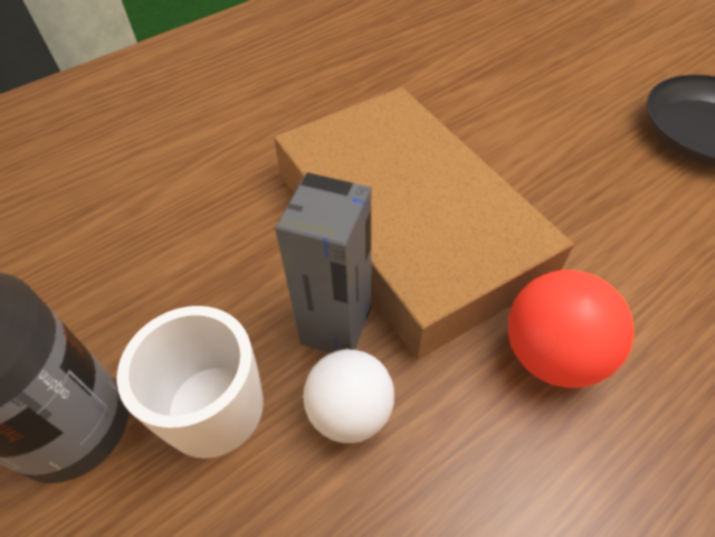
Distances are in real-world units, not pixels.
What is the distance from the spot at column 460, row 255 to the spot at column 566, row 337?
About 2.8 in.
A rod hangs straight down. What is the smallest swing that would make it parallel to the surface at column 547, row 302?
About 54 deg.
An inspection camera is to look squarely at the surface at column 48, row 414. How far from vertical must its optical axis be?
About 90 deg.
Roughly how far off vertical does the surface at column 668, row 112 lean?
About 90 deg.
